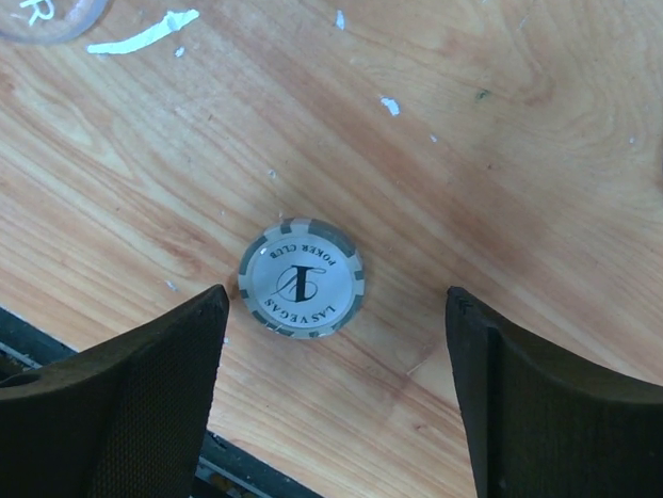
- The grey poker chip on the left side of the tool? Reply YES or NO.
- YES
